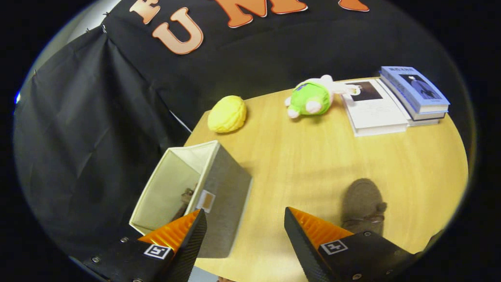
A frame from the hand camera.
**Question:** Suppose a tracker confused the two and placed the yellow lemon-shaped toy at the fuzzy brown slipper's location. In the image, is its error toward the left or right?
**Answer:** right

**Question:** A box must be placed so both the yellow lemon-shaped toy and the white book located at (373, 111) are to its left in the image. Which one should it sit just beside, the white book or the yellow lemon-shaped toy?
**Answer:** the white book

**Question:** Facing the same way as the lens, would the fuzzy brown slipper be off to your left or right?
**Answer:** right

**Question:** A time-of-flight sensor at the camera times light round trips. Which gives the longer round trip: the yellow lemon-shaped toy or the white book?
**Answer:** the yellow lemon-shaped toy

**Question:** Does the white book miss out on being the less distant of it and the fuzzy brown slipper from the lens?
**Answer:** yes

